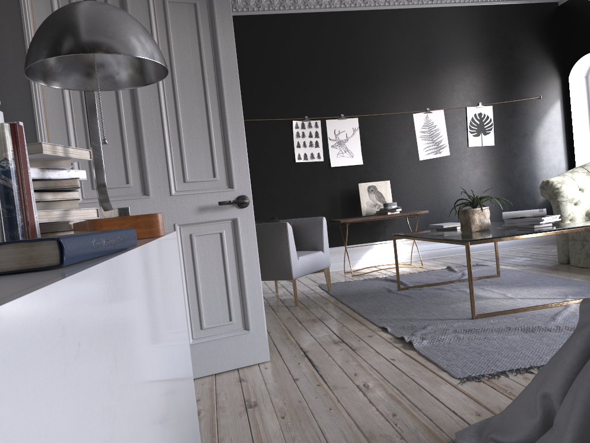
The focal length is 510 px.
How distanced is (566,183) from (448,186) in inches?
74.0

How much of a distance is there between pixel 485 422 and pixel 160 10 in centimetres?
263

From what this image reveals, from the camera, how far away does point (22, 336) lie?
0.89ft

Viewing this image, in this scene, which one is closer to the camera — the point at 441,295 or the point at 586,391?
the point at 586,391

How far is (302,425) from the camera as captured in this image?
2163 millimetres

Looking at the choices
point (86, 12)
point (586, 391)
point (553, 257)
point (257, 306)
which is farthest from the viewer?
point (553, 257)

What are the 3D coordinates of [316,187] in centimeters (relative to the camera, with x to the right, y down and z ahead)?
(29, -61, 698)

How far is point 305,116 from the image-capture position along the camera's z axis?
6.93 meters

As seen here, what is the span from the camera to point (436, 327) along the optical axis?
3468 millimetres

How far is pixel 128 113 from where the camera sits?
2805mm

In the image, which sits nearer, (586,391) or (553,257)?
(586,391)

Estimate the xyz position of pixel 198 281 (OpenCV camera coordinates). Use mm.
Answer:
(-558, 286, 2954)

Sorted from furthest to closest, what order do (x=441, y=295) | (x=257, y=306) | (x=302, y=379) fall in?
(x=441, y=295) → (x=257, y=306) → (x=302, y=379)

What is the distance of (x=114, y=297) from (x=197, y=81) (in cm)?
263

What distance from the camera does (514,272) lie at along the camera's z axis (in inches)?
211

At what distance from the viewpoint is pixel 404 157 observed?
7183 millimetres

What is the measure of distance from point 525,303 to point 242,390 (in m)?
2.41

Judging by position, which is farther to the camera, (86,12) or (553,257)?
(553,257)

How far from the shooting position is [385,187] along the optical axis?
684 centimetres

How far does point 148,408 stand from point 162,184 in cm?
231

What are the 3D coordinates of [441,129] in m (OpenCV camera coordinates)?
(2.08, -1.45, 7.26)

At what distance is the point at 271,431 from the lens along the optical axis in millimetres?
2140

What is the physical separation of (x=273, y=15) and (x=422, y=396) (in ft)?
19.1
